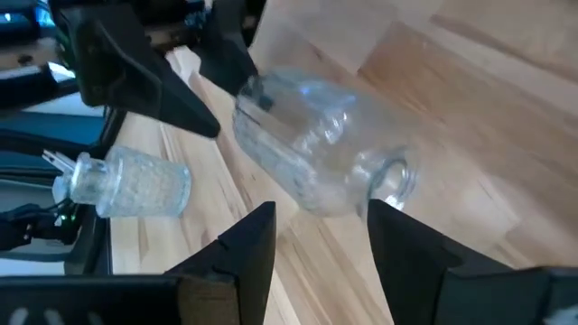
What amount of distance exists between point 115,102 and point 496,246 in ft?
0.666

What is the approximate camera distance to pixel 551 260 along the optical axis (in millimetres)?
104

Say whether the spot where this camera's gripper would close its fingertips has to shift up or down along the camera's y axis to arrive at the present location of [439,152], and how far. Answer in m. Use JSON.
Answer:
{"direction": "up", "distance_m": 0.024}

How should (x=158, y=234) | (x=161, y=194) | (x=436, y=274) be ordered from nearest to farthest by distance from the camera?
(x=436, y=274), (x=161, y=194), (x=158, y=234)

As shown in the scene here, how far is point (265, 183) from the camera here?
0.229 metres

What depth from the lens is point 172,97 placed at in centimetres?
15.0

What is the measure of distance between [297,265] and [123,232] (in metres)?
0.392

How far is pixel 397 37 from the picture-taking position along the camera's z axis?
0.169 meters

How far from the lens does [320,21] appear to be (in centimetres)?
22.2

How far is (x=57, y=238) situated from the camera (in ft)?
2.369

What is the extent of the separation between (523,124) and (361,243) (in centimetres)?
9.2

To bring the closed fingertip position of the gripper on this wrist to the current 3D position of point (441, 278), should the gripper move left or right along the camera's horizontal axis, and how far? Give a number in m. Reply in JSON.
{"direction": "right", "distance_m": 0.020}

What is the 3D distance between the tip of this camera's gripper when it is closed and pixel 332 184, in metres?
0.021

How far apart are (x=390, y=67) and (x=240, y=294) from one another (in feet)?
0.494

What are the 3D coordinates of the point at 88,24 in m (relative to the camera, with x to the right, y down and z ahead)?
(-0.093, -0.062, 0.131)

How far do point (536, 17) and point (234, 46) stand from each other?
0.505 feet

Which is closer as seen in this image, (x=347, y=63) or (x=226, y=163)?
(x=347, y=63)

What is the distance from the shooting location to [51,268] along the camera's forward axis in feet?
6.080

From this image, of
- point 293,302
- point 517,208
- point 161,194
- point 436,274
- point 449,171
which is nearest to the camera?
point 436,274

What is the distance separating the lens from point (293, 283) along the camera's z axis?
188mm

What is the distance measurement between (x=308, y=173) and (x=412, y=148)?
0.193 ft

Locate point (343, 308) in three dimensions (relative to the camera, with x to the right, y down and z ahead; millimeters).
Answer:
(27, 79, 159)

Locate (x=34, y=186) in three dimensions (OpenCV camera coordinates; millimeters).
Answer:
(-1747, 158, 1953)

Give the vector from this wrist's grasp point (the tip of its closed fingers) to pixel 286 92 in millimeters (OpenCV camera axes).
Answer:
(-14, -54, 37)

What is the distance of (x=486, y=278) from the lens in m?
0.049

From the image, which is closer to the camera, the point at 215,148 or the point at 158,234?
the point at 215,148
